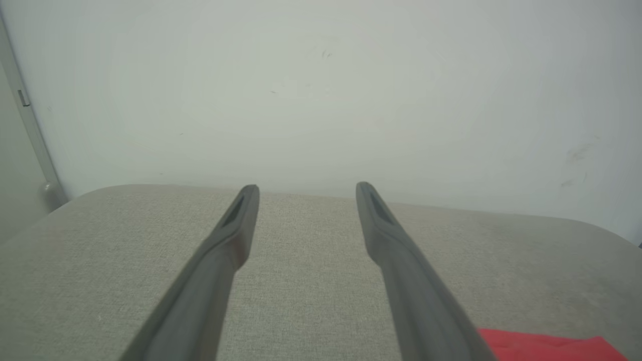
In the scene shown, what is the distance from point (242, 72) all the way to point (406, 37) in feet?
1.172

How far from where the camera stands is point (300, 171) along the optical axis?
2.082 feet

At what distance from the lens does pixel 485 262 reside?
343 mm

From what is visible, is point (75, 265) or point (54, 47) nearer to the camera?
point (75, 265)

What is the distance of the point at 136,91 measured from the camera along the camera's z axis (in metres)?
0.539

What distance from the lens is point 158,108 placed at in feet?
1.826

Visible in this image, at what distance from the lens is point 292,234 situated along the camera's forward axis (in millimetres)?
358

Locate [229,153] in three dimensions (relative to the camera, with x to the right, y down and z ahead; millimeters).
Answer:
(-222, -42, 607)

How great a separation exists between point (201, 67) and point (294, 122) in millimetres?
229

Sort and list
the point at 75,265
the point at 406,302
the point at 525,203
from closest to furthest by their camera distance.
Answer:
1. the point at 406,302
2. the point at 75,265
3. the point at 525,203

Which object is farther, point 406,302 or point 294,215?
point 294,215

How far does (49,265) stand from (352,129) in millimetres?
550

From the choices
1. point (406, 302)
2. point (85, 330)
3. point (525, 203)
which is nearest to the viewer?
point (406, 302)

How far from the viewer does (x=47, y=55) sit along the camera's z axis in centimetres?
49.7

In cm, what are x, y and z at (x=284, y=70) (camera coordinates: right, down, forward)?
(-7.8, -21.6, 53.3)

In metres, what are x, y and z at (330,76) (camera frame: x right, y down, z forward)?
(0.024, -0.206, 0.542)

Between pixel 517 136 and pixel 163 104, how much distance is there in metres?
0.868

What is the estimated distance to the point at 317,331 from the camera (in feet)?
0.763

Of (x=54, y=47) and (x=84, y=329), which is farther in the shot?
(x=54, y=47)

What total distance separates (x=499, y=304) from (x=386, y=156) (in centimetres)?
39.9

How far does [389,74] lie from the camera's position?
0.546m

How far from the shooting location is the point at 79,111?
1.811 ft

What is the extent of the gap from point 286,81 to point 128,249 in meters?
0.417
